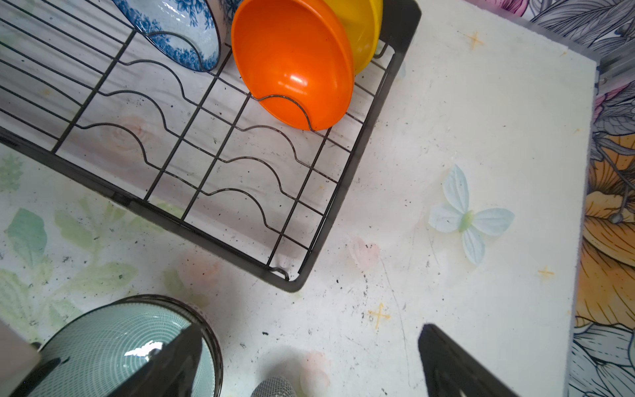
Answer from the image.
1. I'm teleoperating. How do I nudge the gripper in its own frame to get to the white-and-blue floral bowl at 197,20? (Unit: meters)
0.113 m to the left, 0.149 m up, 0.227 m forward
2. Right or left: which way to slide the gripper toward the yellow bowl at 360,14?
right
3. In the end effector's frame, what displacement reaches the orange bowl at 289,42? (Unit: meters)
0.016 m to the left, 0.124 m up, 0.178 m forward
